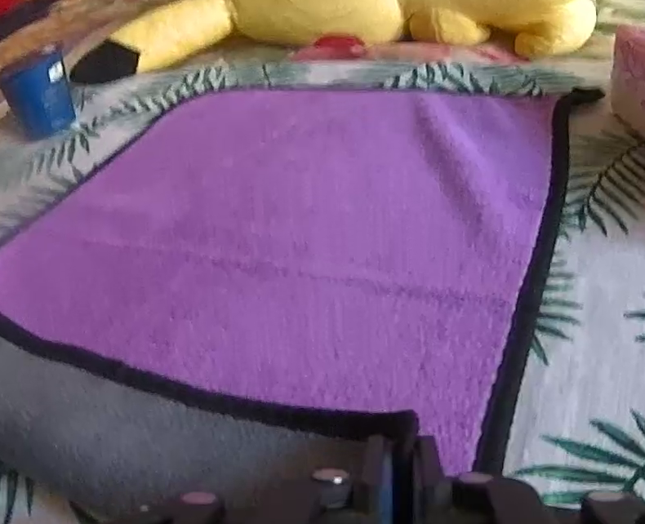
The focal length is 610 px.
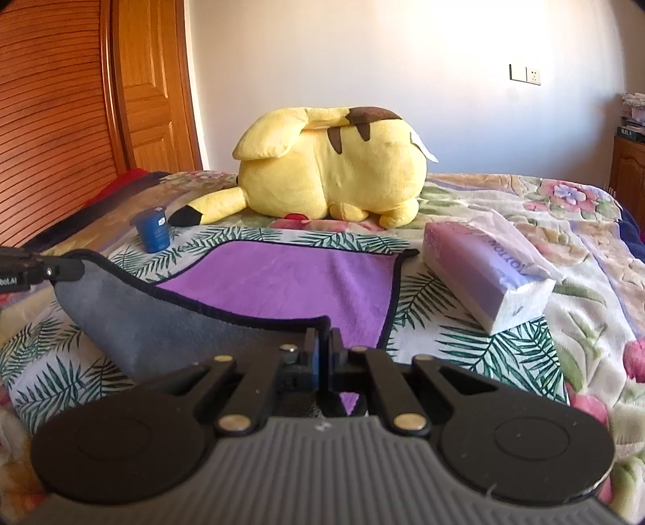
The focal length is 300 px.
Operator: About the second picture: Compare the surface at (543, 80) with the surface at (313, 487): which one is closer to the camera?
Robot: surface at (313, 487)
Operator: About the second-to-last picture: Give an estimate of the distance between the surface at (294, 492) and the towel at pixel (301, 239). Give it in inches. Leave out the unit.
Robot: 7.7
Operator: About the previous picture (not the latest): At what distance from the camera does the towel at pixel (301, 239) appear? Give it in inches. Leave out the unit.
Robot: 11.0
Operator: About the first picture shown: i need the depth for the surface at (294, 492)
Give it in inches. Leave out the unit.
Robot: 3.5
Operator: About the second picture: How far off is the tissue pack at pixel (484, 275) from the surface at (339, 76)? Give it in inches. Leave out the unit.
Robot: 57.4
